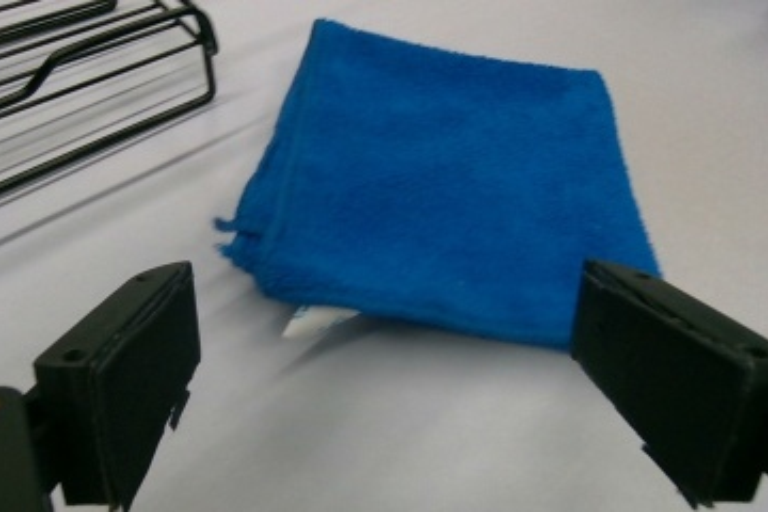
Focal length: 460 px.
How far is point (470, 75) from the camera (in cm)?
22.5
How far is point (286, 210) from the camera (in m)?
0.167
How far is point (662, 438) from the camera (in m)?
0.076
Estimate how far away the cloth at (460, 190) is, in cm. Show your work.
Real size ~ 15.3 cm
Endpoints: (264, 152), (643, 226)
Size in pixels = sqrt((643 - 264)**2 + (226 - 152)**2) = 386 px
Depth = focal length * real size / size in pixels = 460 * 15.3 / 386 = 18.2 cm
